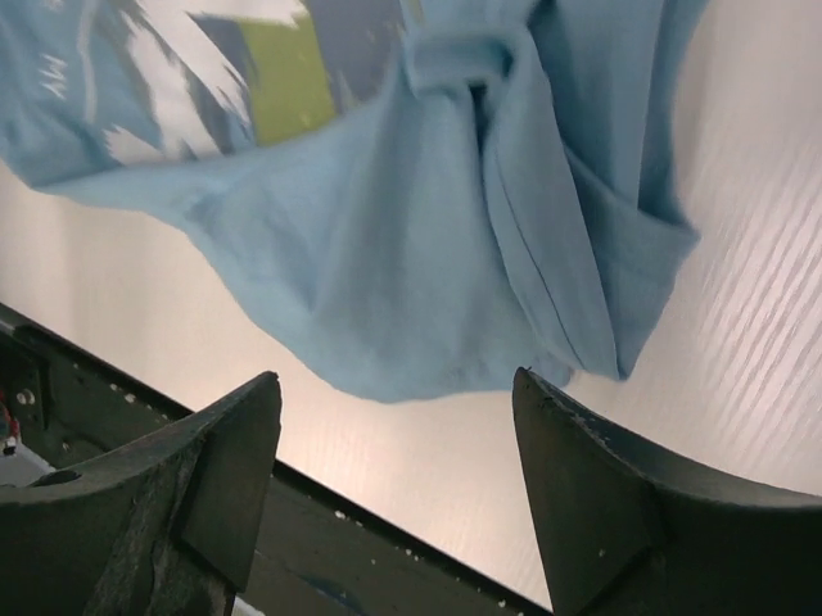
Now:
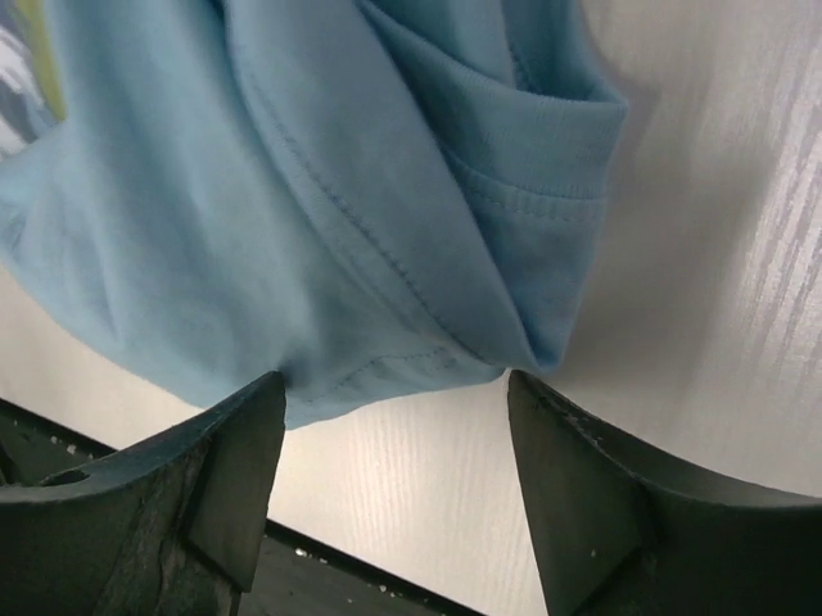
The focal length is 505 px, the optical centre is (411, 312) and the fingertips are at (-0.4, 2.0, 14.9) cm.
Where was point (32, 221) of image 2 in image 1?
[233, 210]
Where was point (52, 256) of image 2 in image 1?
[252, 238]
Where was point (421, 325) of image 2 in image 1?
[558, 344]
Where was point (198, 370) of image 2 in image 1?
[359, 344]
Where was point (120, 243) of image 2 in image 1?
[351, 246]
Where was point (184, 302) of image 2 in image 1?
[373, 295]
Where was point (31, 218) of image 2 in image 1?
[232, 208]
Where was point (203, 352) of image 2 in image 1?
[368, 332]
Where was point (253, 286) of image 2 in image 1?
[424, 294]
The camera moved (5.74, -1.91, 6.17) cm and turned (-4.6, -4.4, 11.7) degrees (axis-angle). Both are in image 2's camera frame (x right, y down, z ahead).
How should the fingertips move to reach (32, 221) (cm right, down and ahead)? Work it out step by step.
In image 1: (233, 210)
Lens distortion: small
With the camera's turn undone = (233, 210) rotated by (4.6, 4.4, -11.7) degrees = (252, 205)
Parallax in x = 252 - 32 = 220 px
Pixels from centre = 252 - 411 = -159 px
Depth = (focal length * move right - pixels from centre * move ahead) / parallax = (505 * 5.74 - (-159) * 6.17) / 220 = (2898.7 - (-981.03)) / 220 = 3879.73 / 220 = 17.6 cm
Right of the camera: about -13.4 cm
Down from the camera: about -3.2 cm
Offset = (right, down, depth) - fingertips = (-13.4, -3.2, 17.6) - (-0.4, 2.0, 14.9) = (-13.0, -5.2, 2.7) cm
If I closed now, would that point be between the fingertips? no
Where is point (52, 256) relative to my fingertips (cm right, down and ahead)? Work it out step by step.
In image 1: (252, 238)
Lens distortion: small
With the camera's turn undone = (252, 238) rotated by (4.6, 4.4, -11.7) degrees = (276, 228)
Parallax in x = 276 - 52 = 224 px
Pixels from centre = 276 - 411 = -135 px
Depth = (focal length * move right - pixels from centre * move ahead) / parallax = (505 * 5.74 - (-135) * 6.17) / 224 = (2898.7 - (-832.95)) / 224 = 3731.65 / 224 = 16.7 cm
Right of the camera: about -12.1 cm
Down from the camera: about -1.9 cm
Offset = (right, down, depth) - fingertips = (-12.1, -1.9, 16.7) - (-0.4, 2.0, 14.9) = (-11.7, -3.9, 1.8) cm
If I closed now, would that point be between the fingertips? no
